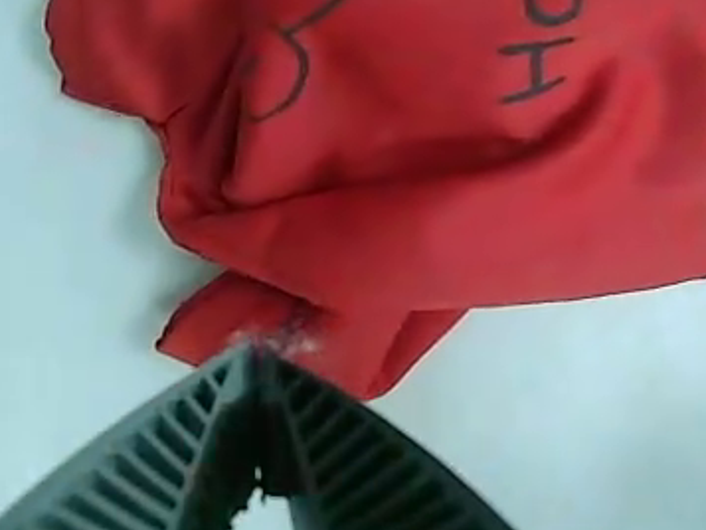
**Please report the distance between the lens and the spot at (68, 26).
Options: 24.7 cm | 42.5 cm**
24.7 cm

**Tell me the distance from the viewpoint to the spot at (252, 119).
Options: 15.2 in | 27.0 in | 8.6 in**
8.6 in

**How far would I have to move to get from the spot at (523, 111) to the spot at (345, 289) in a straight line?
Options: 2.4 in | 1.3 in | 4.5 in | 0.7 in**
2.4 in

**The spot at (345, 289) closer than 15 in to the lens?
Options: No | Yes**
Yes

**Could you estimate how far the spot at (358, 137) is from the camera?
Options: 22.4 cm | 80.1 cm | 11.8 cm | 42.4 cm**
22.4 cm

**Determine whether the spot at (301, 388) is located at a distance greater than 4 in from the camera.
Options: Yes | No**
Yes

